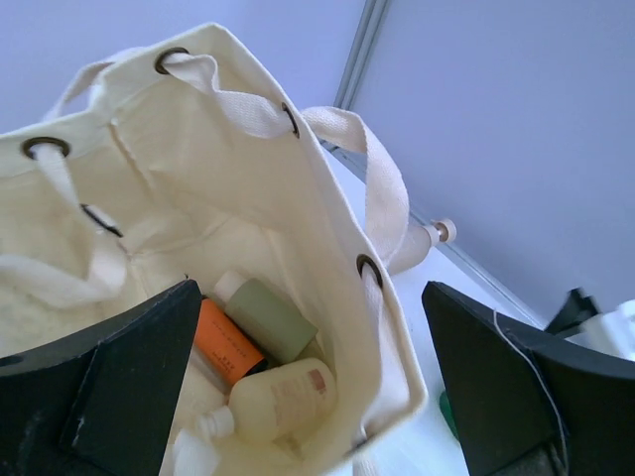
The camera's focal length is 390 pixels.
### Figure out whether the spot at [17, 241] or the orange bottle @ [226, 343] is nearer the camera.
the spot at [17, 241]

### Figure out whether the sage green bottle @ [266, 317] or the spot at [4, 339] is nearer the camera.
the spot at [4, 339]

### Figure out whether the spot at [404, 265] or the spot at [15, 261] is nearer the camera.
the spot at [15, 261]

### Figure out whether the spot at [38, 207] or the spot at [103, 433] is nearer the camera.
the spot at [103, 433]

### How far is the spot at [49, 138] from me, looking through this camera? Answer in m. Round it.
0.27 meters

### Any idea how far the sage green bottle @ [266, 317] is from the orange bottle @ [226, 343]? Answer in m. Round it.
0.06 meters

